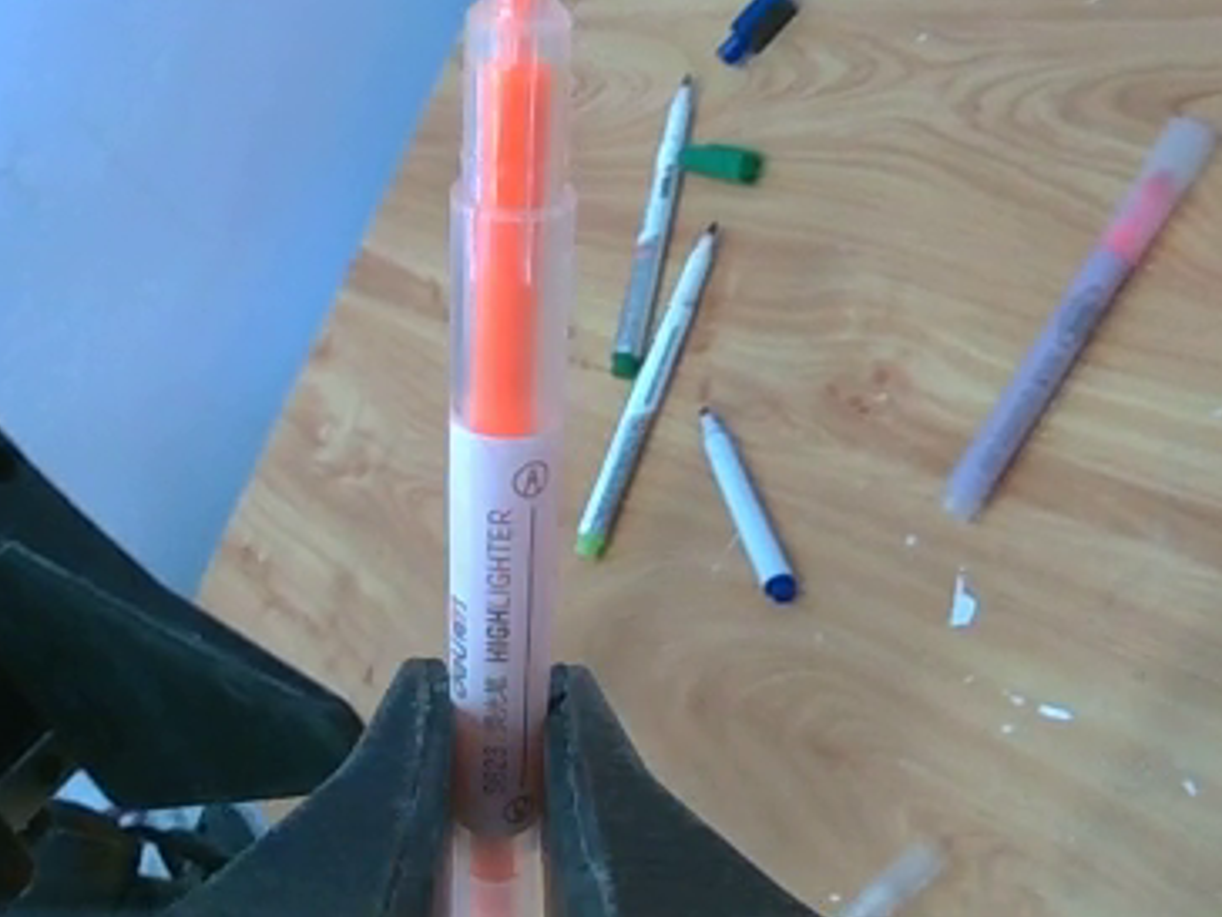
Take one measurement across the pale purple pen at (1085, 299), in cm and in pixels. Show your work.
Physical size ≈ 11.9 cm
Edges: (950, 508), (1200, 122)
Apparent size = √((1200 − 950)² + (508 − 122)²) = 460 px
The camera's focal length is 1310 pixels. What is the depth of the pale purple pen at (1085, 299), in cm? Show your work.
Depth = focal length × physical size / apparent size = 1310 × 11.9 / 460 = 33.9 cm
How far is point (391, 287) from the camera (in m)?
0.70
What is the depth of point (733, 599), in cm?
42.4
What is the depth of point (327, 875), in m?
0.09
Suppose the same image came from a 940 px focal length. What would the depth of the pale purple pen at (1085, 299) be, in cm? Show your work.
Depth = focal length × physical size / apparent size = 940 × 11.9 / 460 = 24.3 cm
